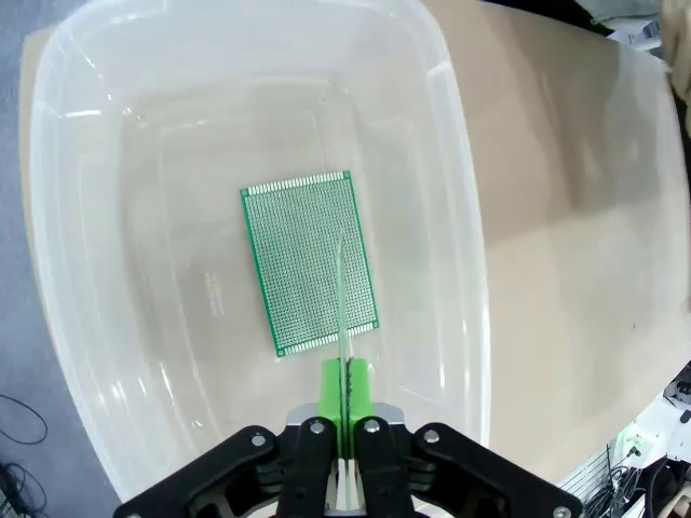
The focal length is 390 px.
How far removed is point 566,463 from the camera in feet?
1.367

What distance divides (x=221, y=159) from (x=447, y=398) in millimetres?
216

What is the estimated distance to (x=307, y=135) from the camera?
26.2 centimetres

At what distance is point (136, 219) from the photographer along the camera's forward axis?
0.228 m

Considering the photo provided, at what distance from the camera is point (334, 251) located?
0.274 meters

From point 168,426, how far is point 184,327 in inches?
2.95

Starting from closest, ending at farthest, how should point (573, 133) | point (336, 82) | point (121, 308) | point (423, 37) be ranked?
point (423, 37) < point (121, 308) < point (336, 82) < point (573, 133)

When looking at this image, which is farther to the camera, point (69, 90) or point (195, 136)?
point (195, 136)

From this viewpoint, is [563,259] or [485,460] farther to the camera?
[563,259]

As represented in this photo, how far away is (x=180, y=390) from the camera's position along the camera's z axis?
0.809 ft

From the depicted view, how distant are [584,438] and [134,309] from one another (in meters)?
0.547

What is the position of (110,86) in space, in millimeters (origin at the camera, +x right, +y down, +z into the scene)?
(-144, -107, 189)

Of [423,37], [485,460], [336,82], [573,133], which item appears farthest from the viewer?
[573,133]

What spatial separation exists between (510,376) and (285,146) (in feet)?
0.971

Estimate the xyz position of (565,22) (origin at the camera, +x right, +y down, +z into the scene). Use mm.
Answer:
(271, -298, 363)

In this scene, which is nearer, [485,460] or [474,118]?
[485,460]

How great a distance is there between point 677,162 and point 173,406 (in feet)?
2.508

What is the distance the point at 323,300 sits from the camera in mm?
274

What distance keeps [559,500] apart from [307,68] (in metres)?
0.274

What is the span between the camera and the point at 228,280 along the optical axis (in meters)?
0.252

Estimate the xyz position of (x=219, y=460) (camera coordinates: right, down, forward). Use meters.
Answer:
(-0.033, 0.052, 0.089)

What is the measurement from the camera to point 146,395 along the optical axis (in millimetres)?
234

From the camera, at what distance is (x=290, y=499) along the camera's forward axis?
0.255ft
